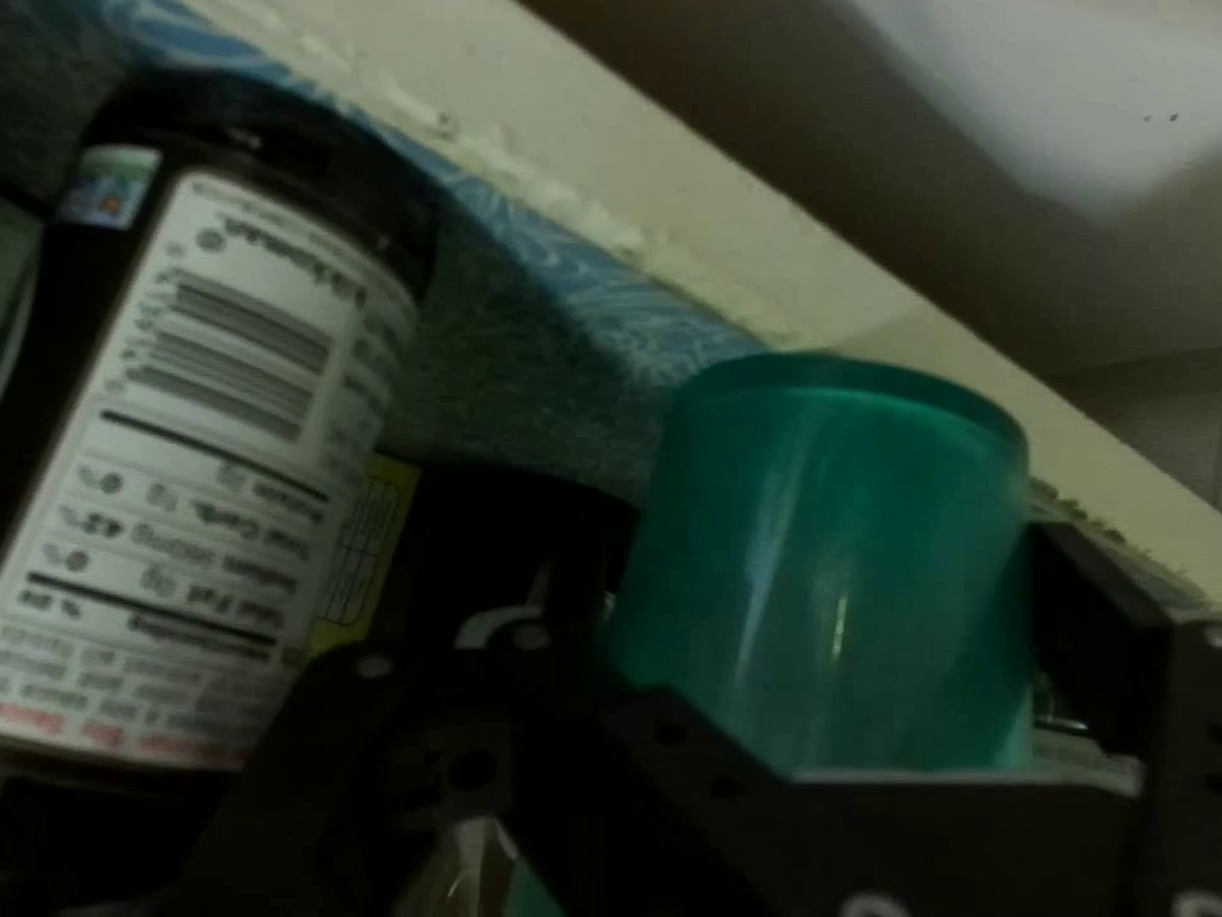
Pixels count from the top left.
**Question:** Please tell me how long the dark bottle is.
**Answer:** 0.077 m.

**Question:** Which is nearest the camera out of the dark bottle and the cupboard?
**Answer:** The dark bottle.

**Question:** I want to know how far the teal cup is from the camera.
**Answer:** 0.139 m.

